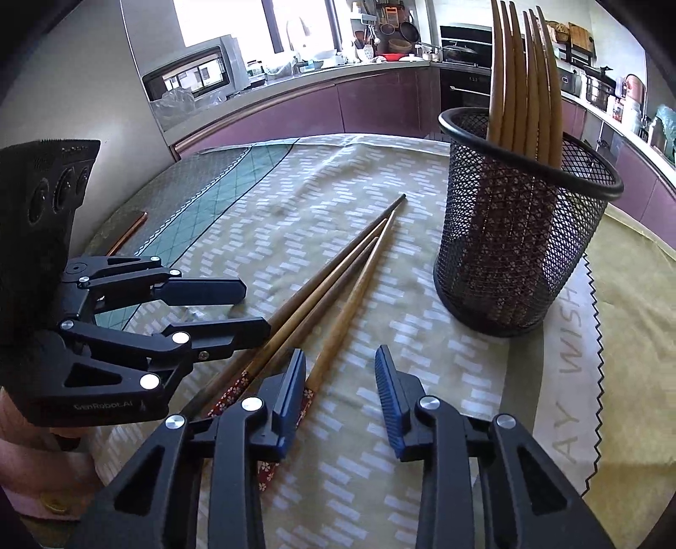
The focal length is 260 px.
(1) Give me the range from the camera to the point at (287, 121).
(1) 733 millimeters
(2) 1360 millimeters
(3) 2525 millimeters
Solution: (1) 733 millimeters
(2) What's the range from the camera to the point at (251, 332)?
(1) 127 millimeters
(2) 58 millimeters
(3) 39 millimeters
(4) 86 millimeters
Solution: (1) 127 millimeters
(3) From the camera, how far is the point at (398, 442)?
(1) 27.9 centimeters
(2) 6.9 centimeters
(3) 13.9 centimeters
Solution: (2) 6.9 centimeters
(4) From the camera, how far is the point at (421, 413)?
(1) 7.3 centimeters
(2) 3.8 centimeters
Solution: (1) 7.3 centimeters
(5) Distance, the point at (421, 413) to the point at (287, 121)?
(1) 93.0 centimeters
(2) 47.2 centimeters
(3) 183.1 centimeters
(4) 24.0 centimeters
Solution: (1) 93.0 centimeters
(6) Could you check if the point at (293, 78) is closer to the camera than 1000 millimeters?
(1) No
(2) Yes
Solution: (2) Yes
